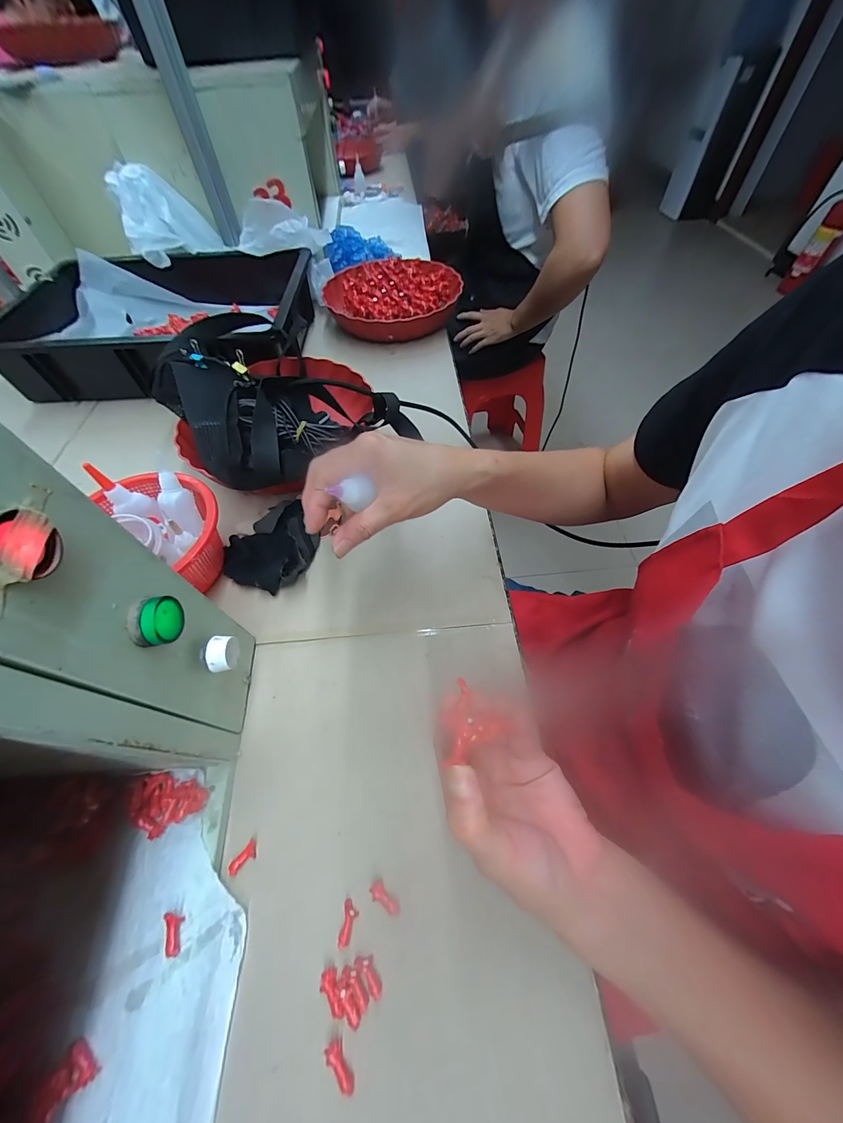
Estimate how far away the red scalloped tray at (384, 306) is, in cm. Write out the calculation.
Opposite edges: (323, 295), (461, 295)
True size ≈ 25.2 cm
Size in pixels = 461 − 323 = 138 px
Focal length ≈ 370 px
Distance from the camera = focal length × true size ÷ size in pixels = 370 × 25.2 ÷ 138 = 67.6 cm
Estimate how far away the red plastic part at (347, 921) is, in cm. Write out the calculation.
Opposite edges: (350, 897), (340, 950)
True size ≈ 3.5 cm
Size in pixels = √((350 − 340)² + (950 − 897)²) = 54 px
Distance from the camera = focal length × true size ÷ size in pixels = 370 × 3.5 ÷ 54 = 24.0 cm
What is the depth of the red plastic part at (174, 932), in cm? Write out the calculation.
Opposite edges: (174, 911), (174, 958)
True size ≈ 3.0 cm
Size in pixels = 958 − 911 = 47 px
Distance from the camera = focal length × true size ÷ size in pixels = 370 × 3.0 ÷ 47 = 23.6 cm
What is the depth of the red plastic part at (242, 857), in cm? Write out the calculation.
Opposite edges: (257, 842), (228, 875)
True size ≈ 3.1 cm
Size in pixels = √((257 − 228)² + (875 − 842)²) = 44 px
Distance from the camera = focal length × true size ÷ size in pixels = 370 × 3.1 ÷ 44 = 26.1 cm
